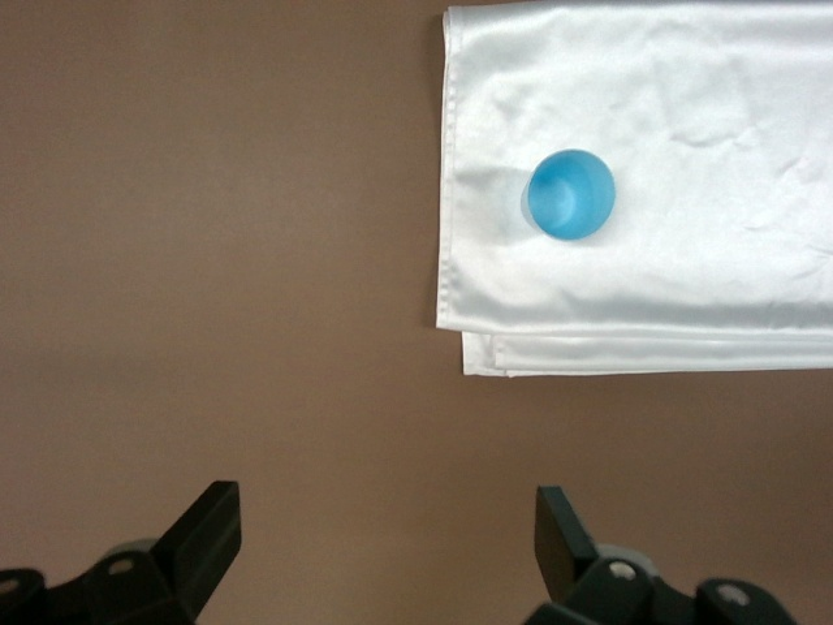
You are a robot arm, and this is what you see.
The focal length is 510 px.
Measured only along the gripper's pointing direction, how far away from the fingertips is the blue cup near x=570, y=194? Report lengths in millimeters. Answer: 350 mm
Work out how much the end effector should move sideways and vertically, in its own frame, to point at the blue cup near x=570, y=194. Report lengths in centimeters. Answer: 15.9 cm to the right, then 15.4 cm up
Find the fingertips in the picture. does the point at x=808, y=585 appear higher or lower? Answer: lower
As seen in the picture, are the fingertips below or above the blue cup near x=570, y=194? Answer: below
